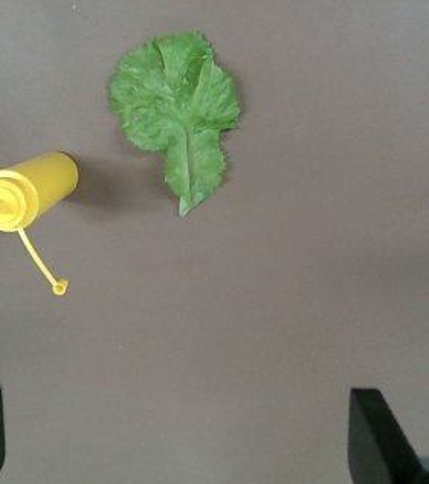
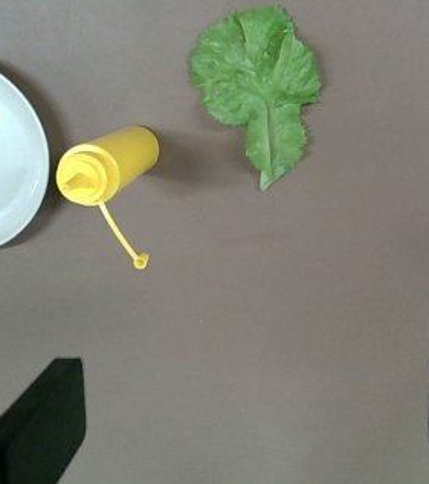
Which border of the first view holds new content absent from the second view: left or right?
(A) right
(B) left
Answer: A
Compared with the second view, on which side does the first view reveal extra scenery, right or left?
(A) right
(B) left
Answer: A
